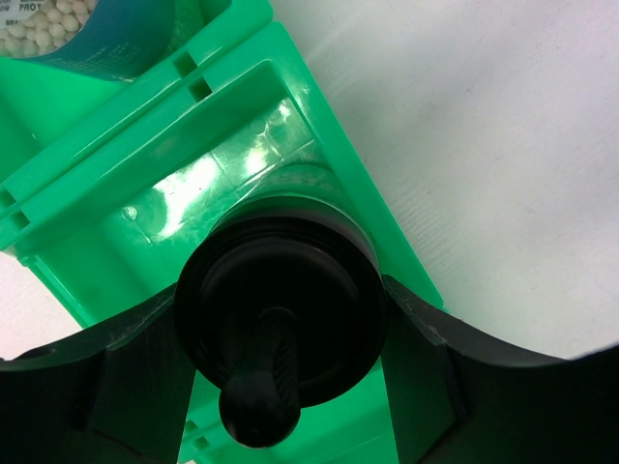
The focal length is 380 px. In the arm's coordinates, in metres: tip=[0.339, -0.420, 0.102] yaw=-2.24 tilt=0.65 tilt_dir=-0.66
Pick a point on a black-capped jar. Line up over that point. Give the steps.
Black-capped jar: pixel (281, 301)
Spot straight below the gripper: (291, 281)
Gap right in the image ≈ 0.000 m
Gap up in the image ≈ 0.011 m, after correcting for the viewing angle (in raw pixels, the point is below the landing spot)
Image right, in the arm's axes = (cos(yaw), sin(yaw)) = (cos(-2.24), sin(-2.24)) = (-0.620, -0.784)
Image up, in the arm's axes = (-sin(yaw), cos(yaw)) = (0.784, -0.620)
Move = gap right × image right + gap up × image up = 0.000 × (-0.620, -0.784) + 0.011 × (0.784, -0.620) = (0.009, -0.007) m
New position = tip + move = (0.339, -0.420) + (0.009, -0.007) = (0.348, -0.427) m
Length of the move = √(0.009² + (-0.007)²) = 0.011 m
Lined up before the move (within 0.02 m)? 0.011 < 0.02, so yes
